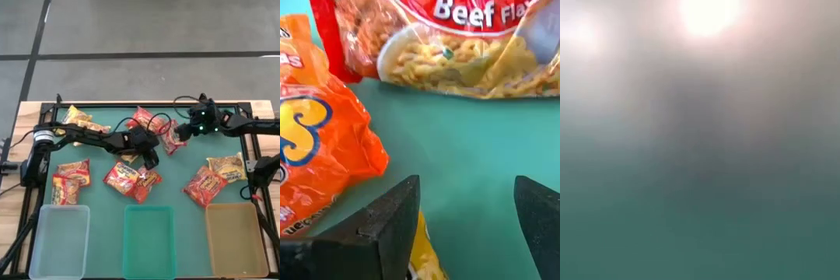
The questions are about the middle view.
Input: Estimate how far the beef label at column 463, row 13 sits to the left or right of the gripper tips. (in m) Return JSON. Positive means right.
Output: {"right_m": -0.002}
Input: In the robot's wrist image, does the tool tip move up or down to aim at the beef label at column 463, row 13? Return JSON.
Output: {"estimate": "up"}
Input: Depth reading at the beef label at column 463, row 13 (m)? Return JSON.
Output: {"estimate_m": 0.102}
